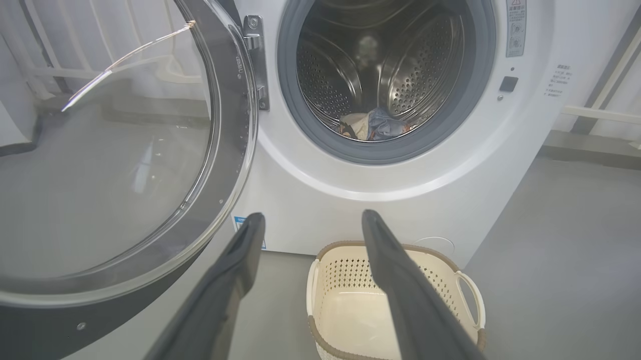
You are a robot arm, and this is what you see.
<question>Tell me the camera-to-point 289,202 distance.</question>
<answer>roughly 0.543 m</answer>
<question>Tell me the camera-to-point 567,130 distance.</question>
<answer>roughly 1.319 m</answer>
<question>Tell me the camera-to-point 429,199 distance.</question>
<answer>roughly 0.502 m</answer>
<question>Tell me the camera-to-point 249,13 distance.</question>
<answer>roughly 0.355 m</answer>
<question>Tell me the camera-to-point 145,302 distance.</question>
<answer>roughly 0.295 m</answer>
